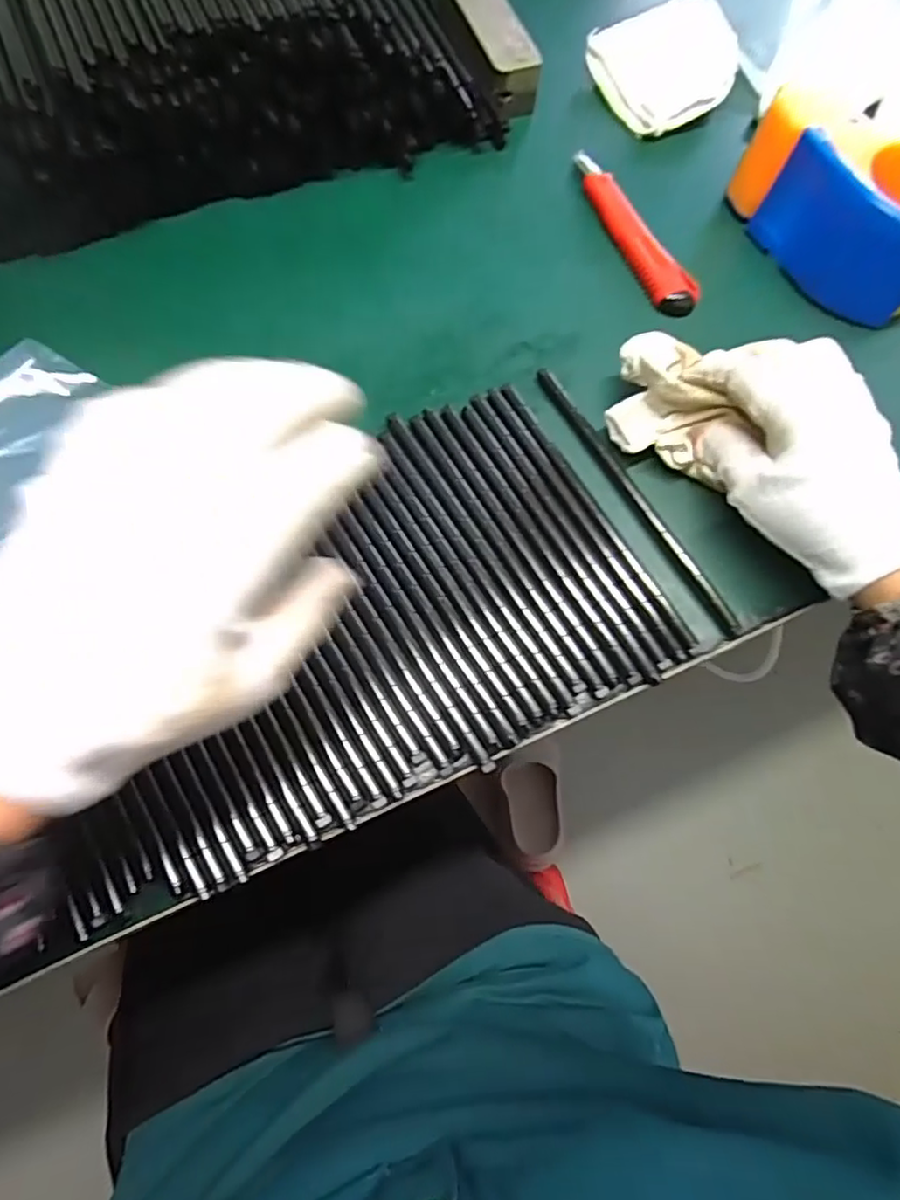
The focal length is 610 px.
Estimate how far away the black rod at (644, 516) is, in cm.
31.8
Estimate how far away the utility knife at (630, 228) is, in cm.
37.6
